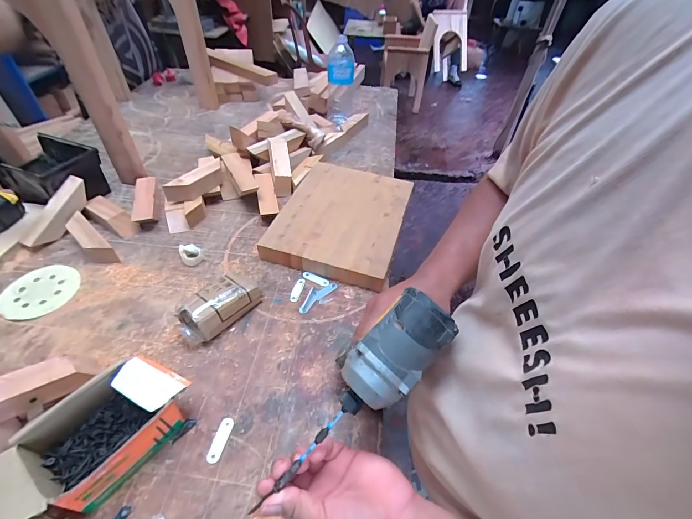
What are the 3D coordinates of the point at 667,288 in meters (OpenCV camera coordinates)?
(0.153, 0.014, 0.159)

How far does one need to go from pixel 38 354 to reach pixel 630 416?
0.71 m

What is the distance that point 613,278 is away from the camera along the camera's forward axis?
0.18 meters

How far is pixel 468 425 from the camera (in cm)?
25.4

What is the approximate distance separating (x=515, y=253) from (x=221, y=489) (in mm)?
432

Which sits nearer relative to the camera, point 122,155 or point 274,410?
point 274,410

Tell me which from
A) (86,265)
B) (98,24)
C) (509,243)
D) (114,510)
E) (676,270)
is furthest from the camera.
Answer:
(98,24)

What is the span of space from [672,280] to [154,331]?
0.63 metres

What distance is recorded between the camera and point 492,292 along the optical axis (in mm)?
269

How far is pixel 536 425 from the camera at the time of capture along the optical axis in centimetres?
19.2

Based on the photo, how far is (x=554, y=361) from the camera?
19.8 centimetres

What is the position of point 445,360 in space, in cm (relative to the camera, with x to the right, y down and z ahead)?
(9.2, 9.3, 30.8)

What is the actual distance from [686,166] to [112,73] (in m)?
1.42

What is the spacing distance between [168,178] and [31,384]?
1.928 ft

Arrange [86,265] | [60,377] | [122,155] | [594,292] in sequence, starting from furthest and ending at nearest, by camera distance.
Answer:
[122,155] > [86,265] > [60,377] > [594,292]

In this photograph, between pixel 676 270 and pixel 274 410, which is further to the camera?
pixel 274 410

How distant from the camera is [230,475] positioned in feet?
1.38

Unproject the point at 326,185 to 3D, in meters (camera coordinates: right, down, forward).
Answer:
(-0.045, -0.175, 0.788)

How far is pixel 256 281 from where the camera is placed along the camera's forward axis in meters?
0.63

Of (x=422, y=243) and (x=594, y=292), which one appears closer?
(x=594, y=292)

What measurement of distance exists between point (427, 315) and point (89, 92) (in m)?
0.82

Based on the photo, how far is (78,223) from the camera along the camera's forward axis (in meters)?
0.66

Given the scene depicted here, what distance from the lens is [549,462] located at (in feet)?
0.58
